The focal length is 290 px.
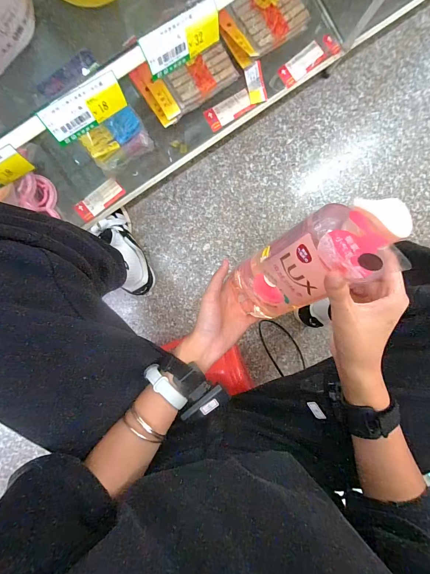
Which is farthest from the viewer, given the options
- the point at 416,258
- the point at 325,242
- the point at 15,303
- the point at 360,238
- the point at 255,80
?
the point at 255,80

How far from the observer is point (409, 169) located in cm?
71.9

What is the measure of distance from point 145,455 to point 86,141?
0.511m

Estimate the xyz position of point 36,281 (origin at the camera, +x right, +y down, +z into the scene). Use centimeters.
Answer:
(-19.7, -0.6, 31.8)

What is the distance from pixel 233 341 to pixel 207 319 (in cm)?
5.7

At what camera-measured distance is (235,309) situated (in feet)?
1.381

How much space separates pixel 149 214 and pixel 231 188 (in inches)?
8.18

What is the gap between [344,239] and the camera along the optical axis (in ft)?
0.754

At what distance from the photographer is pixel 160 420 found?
35.3 centimetres

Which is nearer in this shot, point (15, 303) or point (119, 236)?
point (15, 303)

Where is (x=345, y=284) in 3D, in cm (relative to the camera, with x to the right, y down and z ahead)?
(11.5, -0.2, 25.3)

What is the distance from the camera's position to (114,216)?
62.7 cm

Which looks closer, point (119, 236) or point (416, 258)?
point (416, 258)

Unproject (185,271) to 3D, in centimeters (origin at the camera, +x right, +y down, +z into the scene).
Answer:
(-7.3, -3.8, 71.9)

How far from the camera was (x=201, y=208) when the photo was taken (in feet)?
2.310

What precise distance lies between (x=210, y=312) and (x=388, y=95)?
732mm

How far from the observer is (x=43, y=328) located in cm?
32.4

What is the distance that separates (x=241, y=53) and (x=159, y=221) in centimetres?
37.7

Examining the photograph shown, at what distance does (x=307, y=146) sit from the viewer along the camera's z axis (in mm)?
702

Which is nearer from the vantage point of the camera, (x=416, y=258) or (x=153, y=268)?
(x=416, y=258)

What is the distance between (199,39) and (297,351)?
0.672m

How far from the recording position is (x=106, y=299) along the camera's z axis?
70.6 centimetres

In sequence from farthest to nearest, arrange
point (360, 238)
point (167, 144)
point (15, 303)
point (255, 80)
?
point (167, 144) → point (255, 80) → point (15, 303) → point (360, 238)
